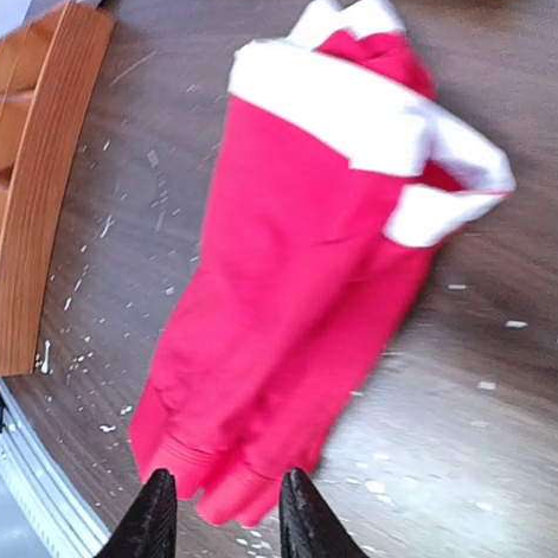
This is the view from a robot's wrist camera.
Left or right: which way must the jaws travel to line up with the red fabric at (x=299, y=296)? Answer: right
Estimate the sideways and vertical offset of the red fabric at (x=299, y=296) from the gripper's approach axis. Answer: 1.0 inches right; 0.9 inches up
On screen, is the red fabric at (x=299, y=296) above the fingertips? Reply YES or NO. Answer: YES
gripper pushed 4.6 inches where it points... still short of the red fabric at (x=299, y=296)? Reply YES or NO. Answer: NO
